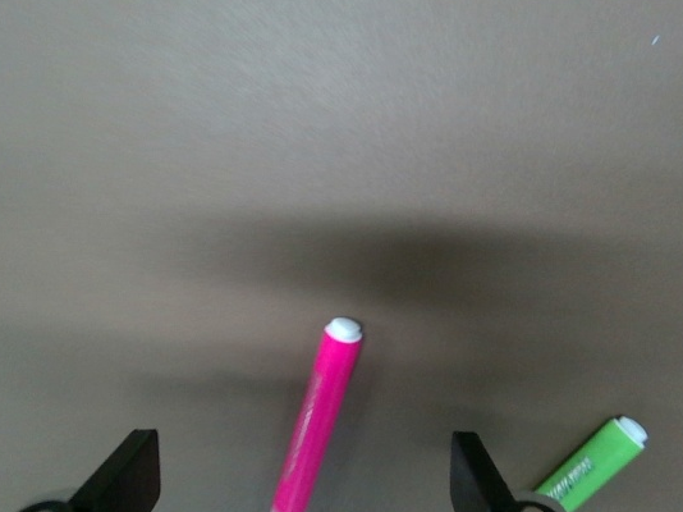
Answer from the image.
### Locate a pink marker and estimate the distance from the camera (inches). If it isn't there, say none.
x=311, y=432, 8.4 inches

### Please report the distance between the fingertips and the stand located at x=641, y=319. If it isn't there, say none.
none

